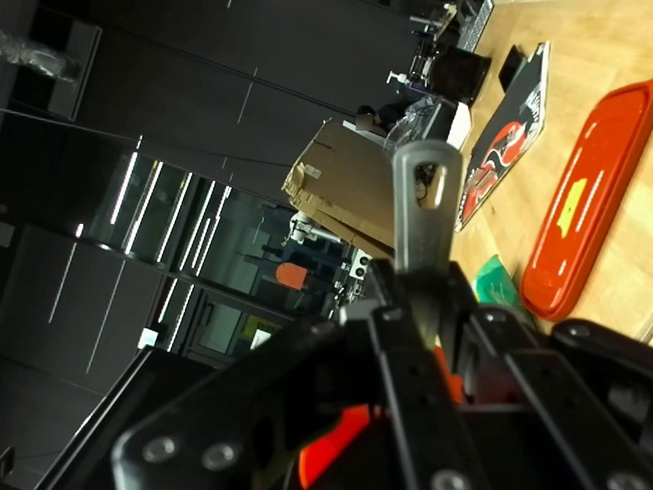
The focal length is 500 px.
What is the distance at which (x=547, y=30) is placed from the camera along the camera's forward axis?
81.5 centimetres

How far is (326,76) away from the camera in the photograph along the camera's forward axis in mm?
4846

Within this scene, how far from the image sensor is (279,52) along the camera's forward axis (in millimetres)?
4817

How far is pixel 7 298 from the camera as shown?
507.7cm

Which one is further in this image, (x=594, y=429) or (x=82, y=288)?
(x=82, y=288)

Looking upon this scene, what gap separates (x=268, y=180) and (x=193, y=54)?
1392mm

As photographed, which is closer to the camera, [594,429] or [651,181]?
[594,429]

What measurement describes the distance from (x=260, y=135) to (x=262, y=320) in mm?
1907

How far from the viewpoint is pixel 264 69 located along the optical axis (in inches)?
190.09

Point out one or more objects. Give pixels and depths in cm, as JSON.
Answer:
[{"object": "red case", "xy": [592, 205], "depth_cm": 45.8}]

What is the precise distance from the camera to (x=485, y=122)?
1029mm

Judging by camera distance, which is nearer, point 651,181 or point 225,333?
point 651,181

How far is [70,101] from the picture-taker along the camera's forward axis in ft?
15.46

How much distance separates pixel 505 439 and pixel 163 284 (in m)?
5.30

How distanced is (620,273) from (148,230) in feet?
16.59

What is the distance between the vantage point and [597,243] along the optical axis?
1.463ft

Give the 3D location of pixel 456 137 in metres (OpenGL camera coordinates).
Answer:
(0.325, 0.268, -1.245)

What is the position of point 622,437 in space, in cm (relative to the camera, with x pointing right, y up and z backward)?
(4.6, -3.0, -7.7)
